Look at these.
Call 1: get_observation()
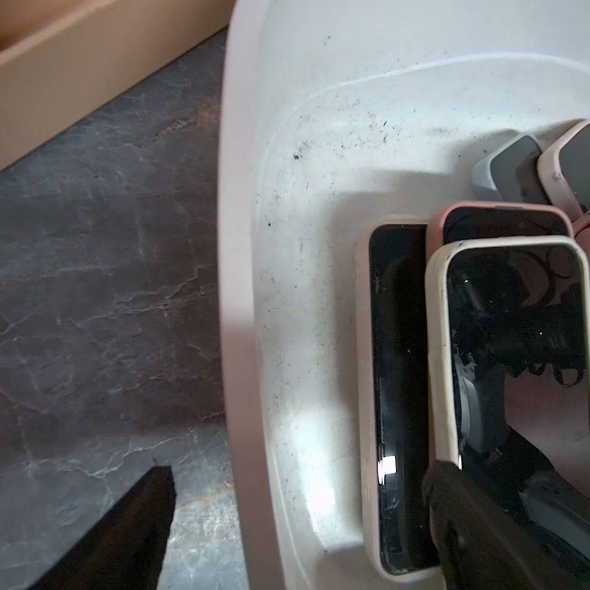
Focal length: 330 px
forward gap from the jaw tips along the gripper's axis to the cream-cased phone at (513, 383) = 4.3 cm
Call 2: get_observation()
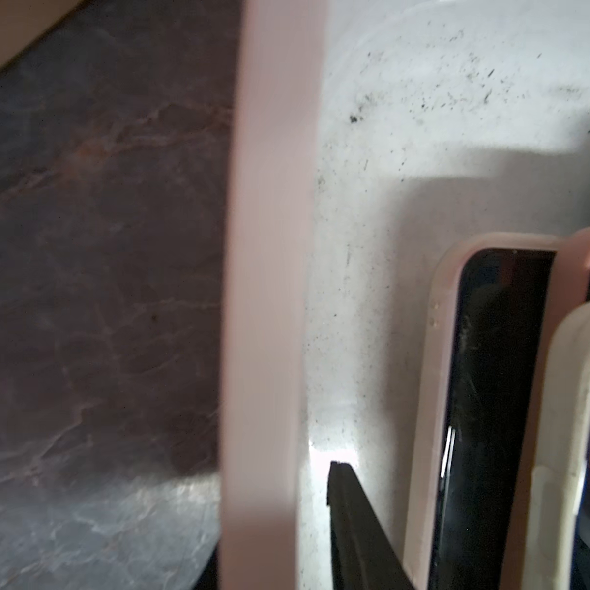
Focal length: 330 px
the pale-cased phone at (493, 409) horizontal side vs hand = right
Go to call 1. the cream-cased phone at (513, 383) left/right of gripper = right
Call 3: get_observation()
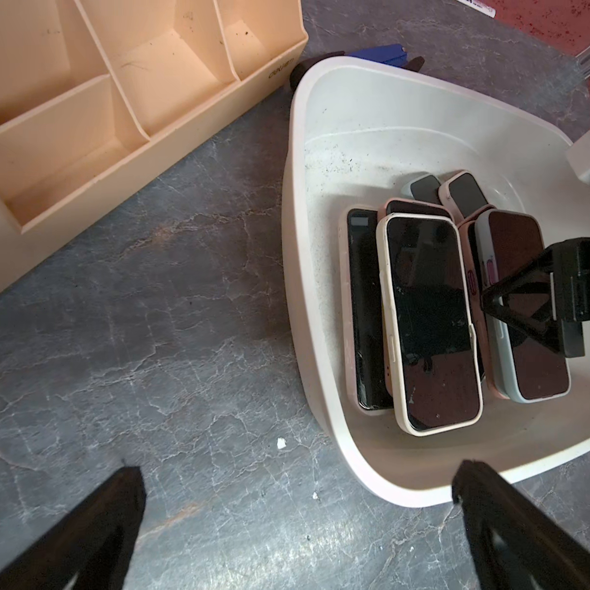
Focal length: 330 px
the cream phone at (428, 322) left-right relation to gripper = right
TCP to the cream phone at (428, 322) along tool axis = 14.8 cm
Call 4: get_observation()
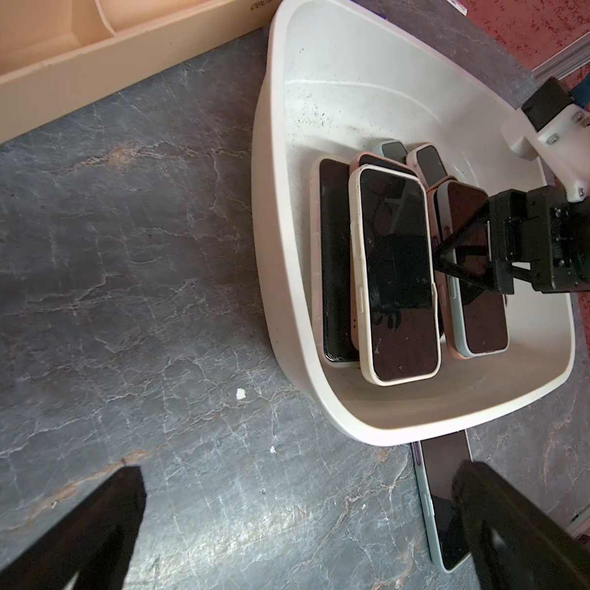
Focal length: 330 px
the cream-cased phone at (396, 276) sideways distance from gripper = 7.0 cm to the right
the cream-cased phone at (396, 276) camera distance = 24.8 cm
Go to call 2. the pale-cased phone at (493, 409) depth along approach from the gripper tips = 1.1 cm
